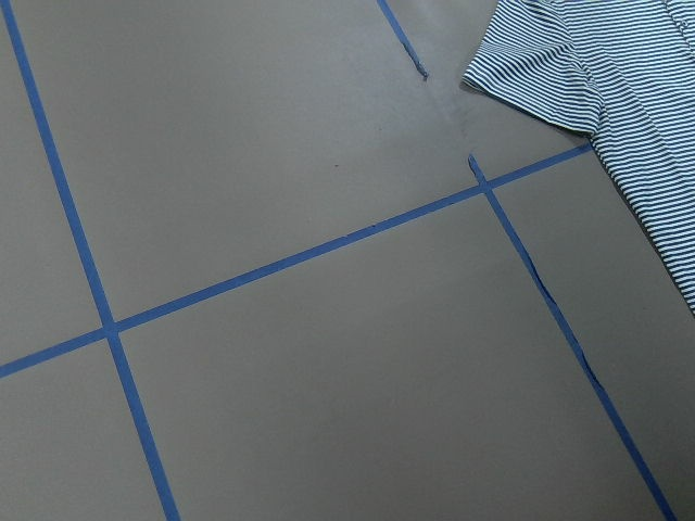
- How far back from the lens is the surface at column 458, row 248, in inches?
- 20.5in
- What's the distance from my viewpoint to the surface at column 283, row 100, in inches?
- 21.6in
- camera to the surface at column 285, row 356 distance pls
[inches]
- 18.2in
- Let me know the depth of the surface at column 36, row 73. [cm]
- 51.8cm
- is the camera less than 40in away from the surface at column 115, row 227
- Yes
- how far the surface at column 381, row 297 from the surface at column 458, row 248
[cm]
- 9.9cm
